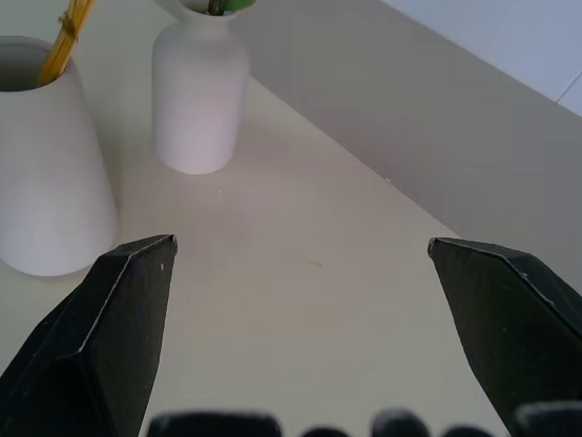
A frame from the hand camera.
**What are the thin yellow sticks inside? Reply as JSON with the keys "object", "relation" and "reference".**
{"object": "thin yellow sticks", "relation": "in", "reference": "wide-mouthed white vase"}

**Estimate how far pixel column 485, row 206 lies from pixel column 108, row 272 in the physical scene. Tell me briefly.**
Roughly 448 mm in a straight line.

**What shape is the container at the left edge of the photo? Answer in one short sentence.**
It is a rounded, tapering cylinder that is wider at the bottom than at the top.

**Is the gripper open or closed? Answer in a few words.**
It is open.

**What is the depth value of the narrow-necked vase at column 200, row 103? Tell me briefly.**
318 mm from the camera.

**Pixel column 222, row 60 — depth? Tell me briefly.**
I'd say 299 mm.

